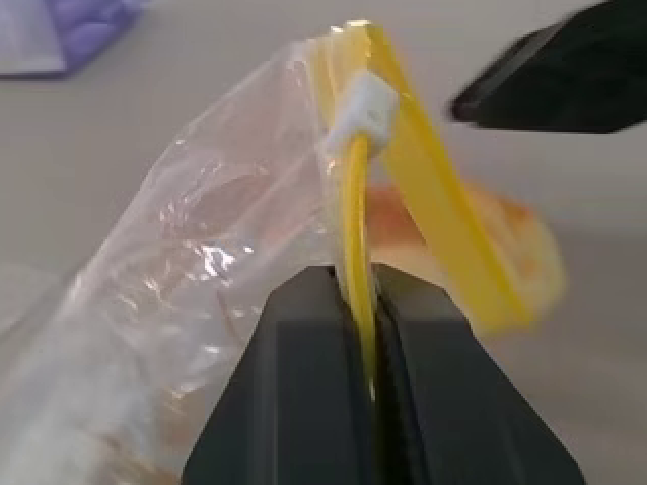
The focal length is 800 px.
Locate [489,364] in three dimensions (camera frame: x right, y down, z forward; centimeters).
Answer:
(1.5, 1.1, 7.4)

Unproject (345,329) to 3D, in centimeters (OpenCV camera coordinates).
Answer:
(0.2, 0.8, 7.8)

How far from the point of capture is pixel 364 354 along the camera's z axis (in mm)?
81

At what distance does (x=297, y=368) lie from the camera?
0.237 ft

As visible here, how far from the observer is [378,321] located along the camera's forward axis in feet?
0.272

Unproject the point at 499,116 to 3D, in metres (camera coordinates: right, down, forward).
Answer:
(0.046, -0.033, 0.213)

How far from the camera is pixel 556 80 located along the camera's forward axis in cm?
20.3

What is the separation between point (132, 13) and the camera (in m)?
0.501

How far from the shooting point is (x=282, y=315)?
80 mm

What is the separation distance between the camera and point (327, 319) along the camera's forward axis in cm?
7.9

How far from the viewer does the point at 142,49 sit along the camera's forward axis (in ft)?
1.568

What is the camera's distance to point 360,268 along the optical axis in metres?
0.085
